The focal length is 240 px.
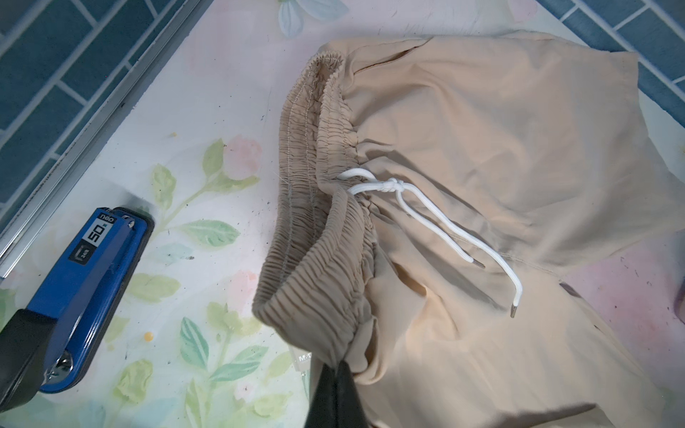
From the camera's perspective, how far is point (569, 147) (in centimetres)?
32.4

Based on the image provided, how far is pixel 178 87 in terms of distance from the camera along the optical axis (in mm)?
252

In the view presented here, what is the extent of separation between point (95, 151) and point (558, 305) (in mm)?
555

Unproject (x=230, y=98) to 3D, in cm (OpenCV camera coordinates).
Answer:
(-11.3, -13.4, 25.9)

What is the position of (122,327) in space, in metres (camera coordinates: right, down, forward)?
(-0.198, 0.084, 0.225)

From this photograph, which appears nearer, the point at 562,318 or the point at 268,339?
the point at 268,339

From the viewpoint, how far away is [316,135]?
22.8 cm

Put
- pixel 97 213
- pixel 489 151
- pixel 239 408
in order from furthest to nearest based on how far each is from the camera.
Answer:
pixel 489 151
pixel 239 408
pixel 97 213

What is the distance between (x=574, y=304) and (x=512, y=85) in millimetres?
279

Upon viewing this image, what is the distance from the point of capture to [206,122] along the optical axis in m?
0.253

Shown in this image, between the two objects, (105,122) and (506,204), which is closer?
(105,122)

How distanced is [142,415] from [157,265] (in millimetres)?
130

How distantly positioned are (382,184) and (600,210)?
0.314 meters

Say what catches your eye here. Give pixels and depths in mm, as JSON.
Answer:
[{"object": "blue stapler", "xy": [84, 282], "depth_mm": 187}]

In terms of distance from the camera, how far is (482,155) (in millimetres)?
301

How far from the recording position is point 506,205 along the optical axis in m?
0.303

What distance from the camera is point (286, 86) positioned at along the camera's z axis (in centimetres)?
27.2

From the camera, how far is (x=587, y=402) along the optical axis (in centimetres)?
31.4
